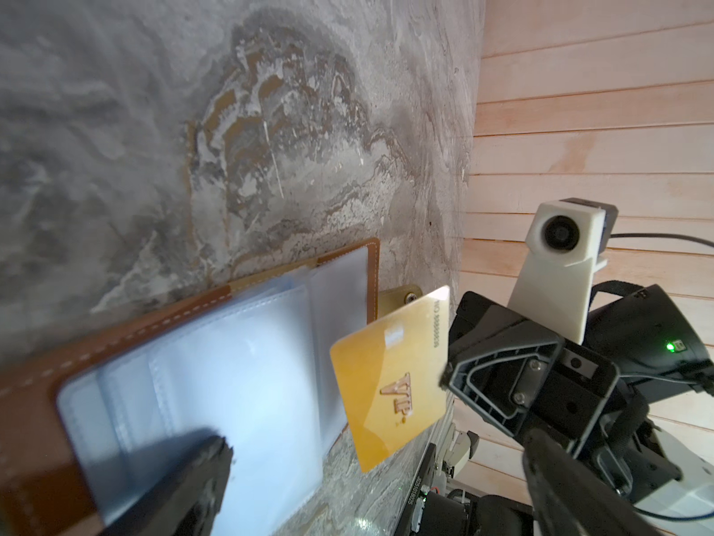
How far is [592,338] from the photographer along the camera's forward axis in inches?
8.83

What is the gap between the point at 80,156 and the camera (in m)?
0.069

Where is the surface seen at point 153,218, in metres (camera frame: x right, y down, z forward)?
(-0.053, -0.012, 0.083)

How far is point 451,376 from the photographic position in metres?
0.143

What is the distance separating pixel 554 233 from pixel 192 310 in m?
0.193

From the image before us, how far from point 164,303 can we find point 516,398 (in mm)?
186

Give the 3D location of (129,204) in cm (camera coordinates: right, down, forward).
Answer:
(-5.6, -1.5, 7.8)

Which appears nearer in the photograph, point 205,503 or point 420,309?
point 205,503

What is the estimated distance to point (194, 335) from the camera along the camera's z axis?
0.280ft

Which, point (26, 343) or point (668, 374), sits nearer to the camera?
point (26, 343)

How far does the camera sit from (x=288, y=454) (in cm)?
12.9

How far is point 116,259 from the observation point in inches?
3.00

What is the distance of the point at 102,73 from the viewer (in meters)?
0.071

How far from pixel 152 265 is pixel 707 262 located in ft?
2.383

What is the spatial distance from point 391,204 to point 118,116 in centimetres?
17.0

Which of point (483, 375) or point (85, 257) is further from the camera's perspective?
point (483, 375)

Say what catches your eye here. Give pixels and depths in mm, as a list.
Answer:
- gold credit card (385, 371): 118 mm

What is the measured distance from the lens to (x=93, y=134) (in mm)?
71
